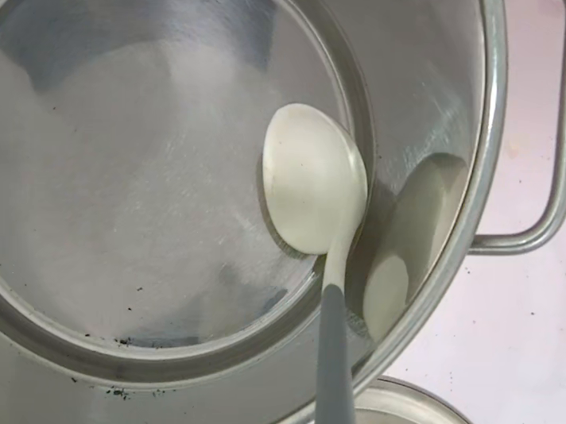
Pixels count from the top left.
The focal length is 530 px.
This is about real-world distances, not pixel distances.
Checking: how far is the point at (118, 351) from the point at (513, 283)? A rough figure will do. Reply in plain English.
Around 26 cm, point to point.
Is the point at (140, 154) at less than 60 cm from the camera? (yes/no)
yes
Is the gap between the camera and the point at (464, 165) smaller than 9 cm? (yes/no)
no
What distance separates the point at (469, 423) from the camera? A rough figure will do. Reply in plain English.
Around 34 cm.
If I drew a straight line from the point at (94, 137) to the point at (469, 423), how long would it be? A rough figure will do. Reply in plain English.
That's roughly 29 cm.
